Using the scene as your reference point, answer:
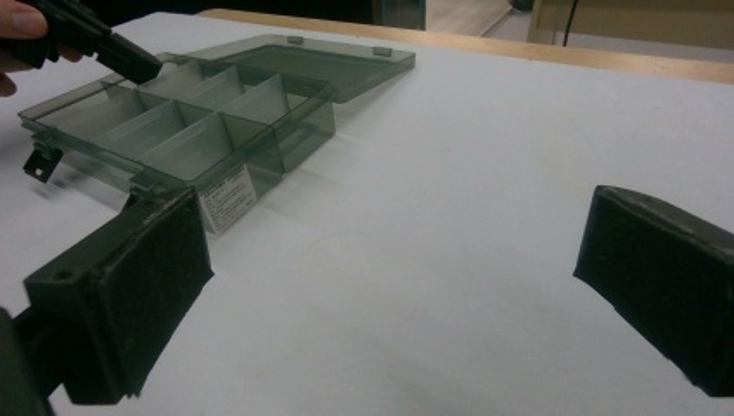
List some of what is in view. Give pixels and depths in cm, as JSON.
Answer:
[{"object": "box", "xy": [175, 122], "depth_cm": 27.6}, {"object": "white label", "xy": [225, 203], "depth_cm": 21.9}]

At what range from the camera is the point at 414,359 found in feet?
0.523

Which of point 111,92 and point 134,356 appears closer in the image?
point 134,356

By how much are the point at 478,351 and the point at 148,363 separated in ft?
0.428

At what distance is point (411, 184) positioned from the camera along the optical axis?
24.6cm

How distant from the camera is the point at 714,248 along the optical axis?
61 millimetres

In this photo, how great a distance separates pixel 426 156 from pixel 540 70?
0.573 feet

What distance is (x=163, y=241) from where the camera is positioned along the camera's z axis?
0.240 feet

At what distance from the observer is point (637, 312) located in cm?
7.5

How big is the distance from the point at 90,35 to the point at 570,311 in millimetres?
367

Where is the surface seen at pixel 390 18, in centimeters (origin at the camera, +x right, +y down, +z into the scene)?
(11.3, -89.4, 177.0)

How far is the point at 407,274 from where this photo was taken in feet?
0.633

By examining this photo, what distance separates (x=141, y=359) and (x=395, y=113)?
0.916 ft

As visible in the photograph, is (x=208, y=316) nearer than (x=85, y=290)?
No

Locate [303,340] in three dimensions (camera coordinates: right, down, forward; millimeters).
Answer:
(-28, 60, 170)

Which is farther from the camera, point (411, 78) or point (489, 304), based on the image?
point (411, 78)

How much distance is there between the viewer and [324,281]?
0.194 meters

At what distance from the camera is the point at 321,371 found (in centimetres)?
15.9
